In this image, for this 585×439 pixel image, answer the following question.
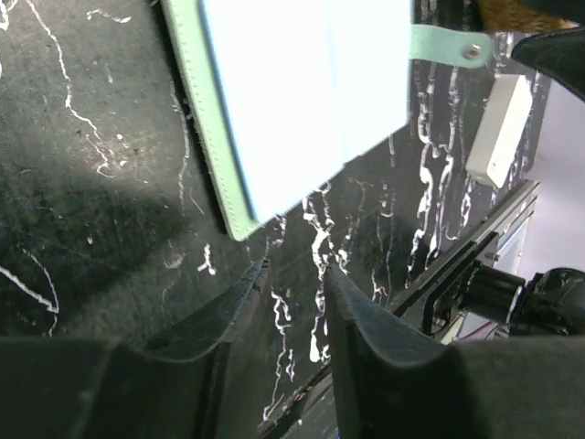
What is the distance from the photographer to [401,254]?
0.337 m

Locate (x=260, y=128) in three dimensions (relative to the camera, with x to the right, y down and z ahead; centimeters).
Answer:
(-1.3, -3.9, 17.2)

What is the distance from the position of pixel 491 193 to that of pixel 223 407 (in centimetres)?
49.7

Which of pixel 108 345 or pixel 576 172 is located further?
pixel 576 172

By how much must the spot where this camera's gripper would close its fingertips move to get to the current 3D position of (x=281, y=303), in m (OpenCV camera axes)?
(-0.008, 0.029, 0.081)

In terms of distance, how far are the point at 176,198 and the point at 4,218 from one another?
0.190 ft

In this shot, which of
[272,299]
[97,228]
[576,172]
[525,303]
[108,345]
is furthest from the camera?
[576,172]

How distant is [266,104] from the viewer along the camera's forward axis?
0.171 meters

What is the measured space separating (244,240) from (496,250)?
48.9 cm

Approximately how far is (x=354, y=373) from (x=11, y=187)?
11.2 centimetres

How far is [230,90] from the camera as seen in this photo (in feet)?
0.509

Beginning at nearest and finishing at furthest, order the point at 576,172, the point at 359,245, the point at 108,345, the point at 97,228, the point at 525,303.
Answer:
the point at 108,345
the point at 97,228
the point at 359,245
the point at 525,303
the point at 576,172

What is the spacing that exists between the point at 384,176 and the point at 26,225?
0.215m

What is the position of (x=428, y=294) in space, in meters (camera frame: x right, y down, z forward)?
(0.144, 0.080, 0.413)

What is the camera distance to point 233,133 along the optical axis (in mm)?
160

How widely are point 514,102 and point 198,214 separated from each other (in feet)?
1.163

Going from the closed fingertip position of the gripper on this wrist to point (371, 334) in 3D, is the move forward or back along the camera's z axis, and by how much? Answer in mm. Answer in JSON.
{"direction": "back", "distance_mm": 70}

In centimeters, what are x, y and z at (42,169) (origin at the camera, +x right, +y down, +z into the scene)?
(-7.7, -1.5, 12.3)

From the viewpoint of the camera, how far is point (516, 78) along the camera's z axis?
376 mm

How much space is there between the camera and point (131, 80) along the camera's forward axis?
0.135 metres

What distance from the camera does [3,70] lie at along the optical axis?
4.30 inches

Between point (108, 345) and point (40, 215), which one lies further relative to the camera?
point (40, 215)

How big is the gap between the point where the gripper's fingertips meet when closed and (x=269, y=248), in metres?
0.062

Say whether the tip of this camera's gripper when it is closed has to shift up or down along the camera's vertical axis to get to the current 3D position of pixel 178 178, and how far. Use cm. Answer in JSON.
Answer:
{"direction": "up", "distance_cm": 3.5}

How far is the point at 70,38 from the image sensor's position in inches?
4.68

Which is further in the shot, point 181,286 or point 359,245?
point 359,245

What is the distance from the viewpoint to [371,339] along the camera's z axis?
75 mm
